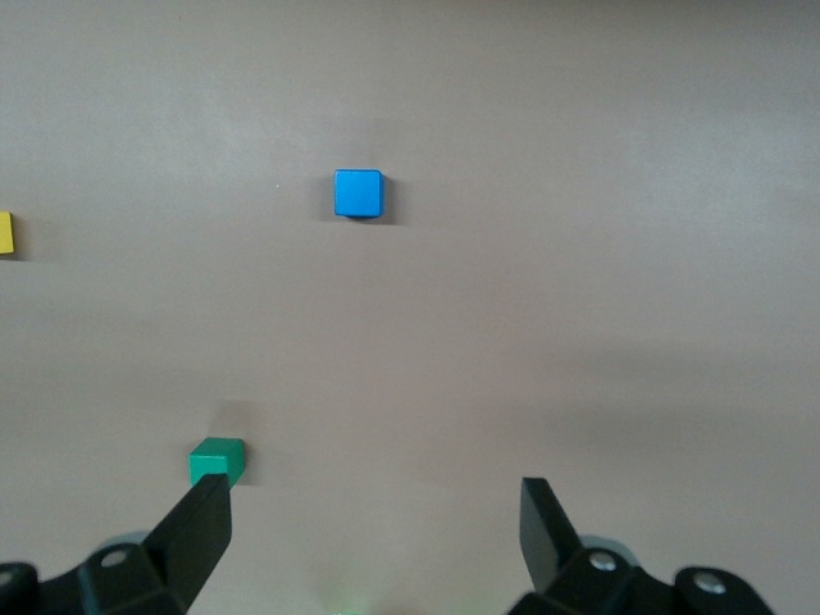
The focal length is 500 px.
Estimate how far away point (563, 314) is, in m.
0.604
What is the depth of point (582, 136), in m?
0.565
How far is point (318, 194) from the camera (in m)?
0.588
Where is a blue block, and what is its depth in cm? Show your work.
Pixel: (359, 191)
Edges: (333, 194), (385, 194)
Size in the image = 385 - 333 = 52 px
True size: about 5.5 cm
Depth = focal length * true size / size in the image = 500 * 5.5 / 52 = 52.9 cm
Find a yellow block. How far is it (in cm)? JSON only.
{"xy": [7, 235], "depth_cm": 60.2}
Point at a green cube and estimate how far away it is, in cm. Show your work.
Pixel: (215, 460)
Edges: (188, 460), (245, 462)
Size in the image = sqrt((245 - 188)^2 + (462 - 460)^2) = 57 px
True size: about 6.9 cm
Depth = focal length * true size / size in the image = 500 * 6.9 / 57 = 60.5 cm
